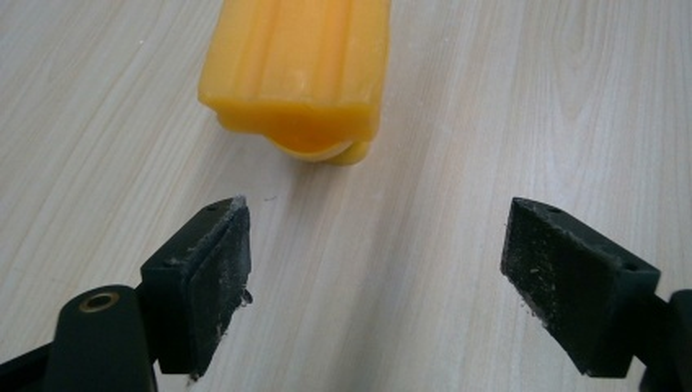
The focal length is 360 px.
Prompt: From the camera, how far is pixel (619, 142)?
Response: 20.5 cm.

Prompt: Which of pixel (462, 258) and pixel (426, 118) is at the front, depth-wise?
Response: Pixel (462, 258).

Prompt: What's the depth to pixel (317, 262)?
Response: 19.6 cm.

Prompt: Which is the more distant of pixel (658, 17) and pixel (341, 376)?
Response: Pixel (658, 17).

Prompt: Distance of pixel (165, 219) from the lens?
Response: 21.2 cm.

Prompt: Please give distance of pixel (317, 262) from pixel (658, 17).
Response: 27.1 cm.

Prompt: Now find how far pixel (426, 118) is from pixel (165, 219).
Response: 17.1 cm.

